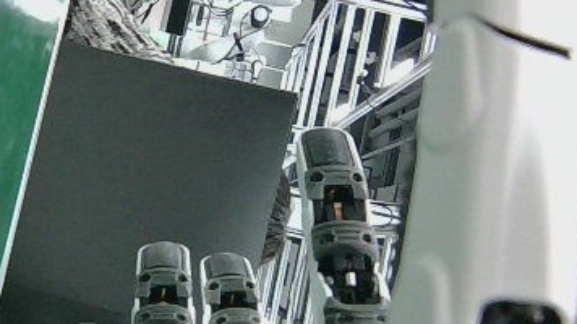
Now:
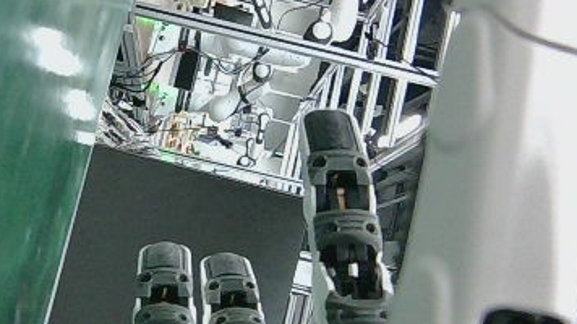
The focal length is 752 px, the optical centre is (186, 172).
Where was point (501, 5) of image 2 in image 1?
moved
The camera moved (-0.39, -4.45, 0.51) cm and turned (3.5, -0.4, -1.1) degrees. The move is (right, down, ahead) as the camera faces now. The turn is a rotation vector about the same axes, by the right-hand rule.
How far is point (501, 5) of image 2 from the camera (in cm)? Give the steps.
In image 1: it moved, so can't triangulate
Estimated depth ≈ 7.4 cm
